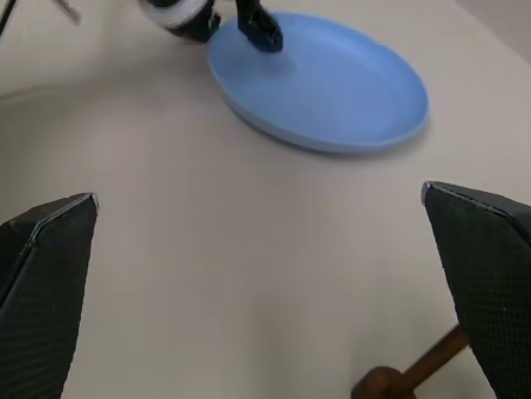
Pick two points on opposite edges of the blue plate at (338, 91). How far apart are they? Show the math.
Real size ≈ 18.4 cm
Endpoints: (210, 49), (425, 120)
Size in pixels = √((425 − 210)² + (120 − 49)²) = 226 px
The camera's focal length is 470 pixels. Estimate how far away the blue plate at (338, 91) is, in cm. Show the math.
Distance from the camera = focal length × real size / size in pixels = 470 × 18.4 / 226 = 38.3 cm
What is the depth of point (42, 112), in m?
0.335
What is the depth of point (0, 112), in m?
0.330
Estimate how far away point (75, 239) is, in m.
0.087
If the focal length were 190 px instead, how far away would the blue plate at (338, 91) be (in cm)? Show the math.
Distance from the camera = focal length × real size / size in pixels = 190 × 18.4 / 226 = 15.5 cm
